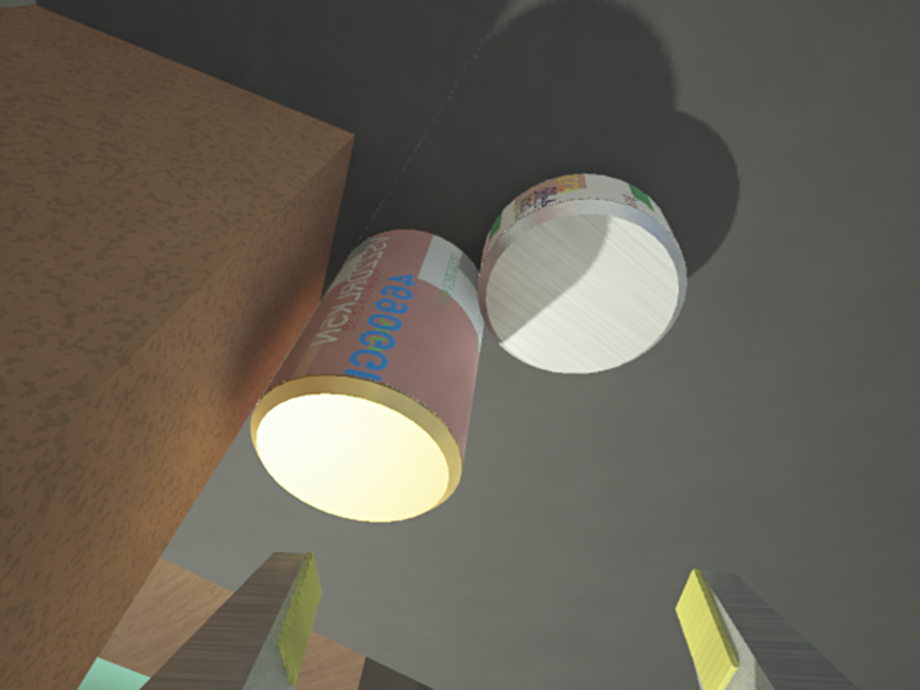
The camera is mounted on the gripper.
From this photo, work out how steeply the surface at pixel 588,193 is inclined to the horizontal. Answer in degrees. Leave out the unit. 89
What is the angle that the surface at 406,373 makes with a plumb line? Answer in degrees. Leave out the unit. 0
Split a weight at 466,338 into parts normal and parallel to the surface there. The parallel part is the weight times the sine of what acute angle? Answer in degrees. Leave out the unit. 90
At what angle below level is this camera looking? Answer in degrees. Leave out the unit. 51
